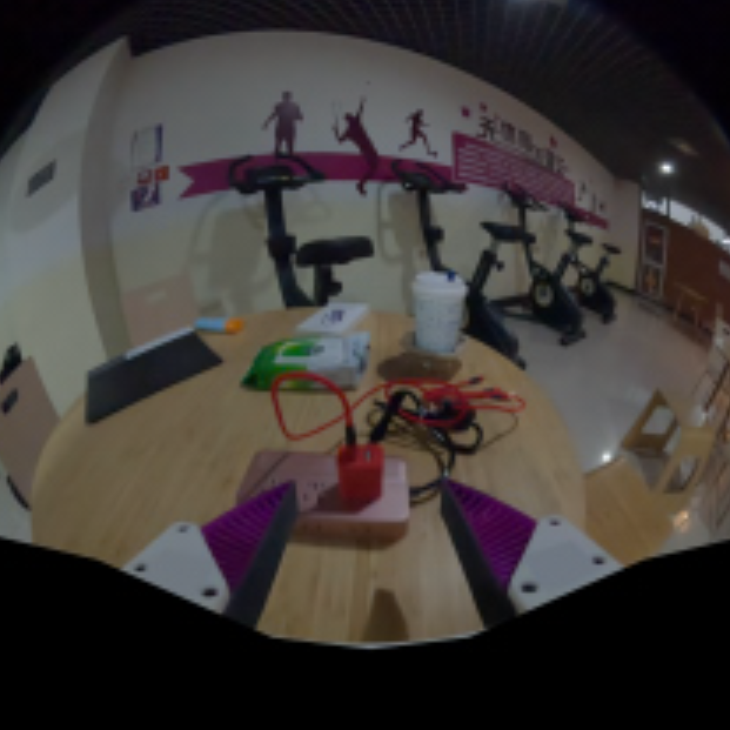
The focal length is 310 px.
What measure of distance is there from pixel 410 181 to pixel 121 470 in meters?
2.169

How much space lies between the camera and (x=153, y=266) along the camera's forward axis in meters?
1.584

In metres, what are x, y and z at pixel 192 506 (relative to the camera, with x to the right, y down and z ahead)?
(-0.190, 0.153, 0.272)

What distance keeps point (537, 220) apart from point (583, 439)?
9.541 ft

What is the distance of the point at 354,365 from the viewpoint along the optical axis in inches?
18.36

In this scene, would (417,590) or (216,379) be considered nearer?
(417,590)

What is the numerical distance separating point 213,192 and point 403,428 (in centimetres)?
196.9

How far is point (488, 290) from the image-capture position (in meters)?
3.093

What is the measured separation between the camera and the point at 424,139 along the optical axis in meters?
2.029

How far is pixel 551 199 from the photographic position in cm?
306.3

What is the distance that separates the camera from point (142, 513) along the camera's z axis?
0.248m

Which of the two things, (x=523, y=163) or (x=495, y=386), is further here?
(x=523, y=163)

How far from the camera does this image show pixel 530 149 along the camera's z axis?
8.457ft

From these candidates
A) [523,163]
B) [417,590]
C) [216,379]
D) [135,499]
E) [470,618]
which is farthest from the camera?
[523,163]

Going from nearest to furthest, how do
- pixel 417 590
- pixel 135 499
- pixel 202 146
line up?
1. pixel 417 590
2. pixel 135 499
3. pixel 202 146

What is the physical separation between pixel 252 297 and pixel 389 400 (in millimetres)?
1913

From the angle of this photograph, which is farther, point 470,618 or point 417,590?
point 417,590

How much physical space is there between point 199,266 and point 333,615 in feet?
6.827

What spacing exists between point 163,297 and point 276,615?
1448 mm

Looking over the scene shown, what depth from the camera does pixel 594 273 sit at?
308.9 centimetres

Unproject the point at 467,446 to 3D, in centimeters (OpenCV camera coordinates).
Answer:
(12.1, 9.6, 34.4)

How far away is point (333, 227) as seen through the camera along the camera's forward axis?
81.26 inches

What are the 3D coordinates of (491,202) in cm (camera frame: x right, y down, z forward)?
(127.2, -164.5, 261.4)
